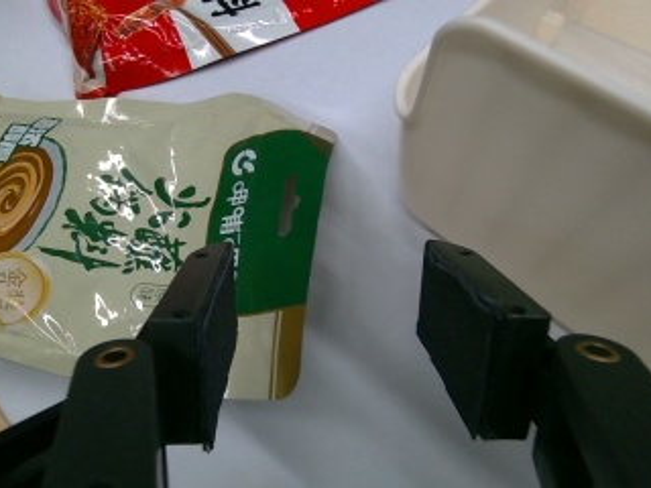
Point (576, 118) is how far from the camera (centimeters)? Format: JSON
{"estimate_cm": 8.5}
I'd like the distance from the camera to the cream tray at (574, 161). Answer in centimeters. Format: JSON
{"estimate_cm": 9.2}
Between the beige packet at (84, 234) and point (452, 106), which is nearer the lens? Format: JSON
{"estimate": "point (452, 106)"}
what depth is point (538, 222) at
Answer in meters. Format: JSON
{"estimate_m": 0.114}
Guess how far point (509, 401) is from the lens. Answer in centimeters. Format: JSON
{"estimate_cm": 7.5}
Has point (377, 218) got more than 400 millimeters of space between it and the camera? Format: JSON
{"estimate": false}
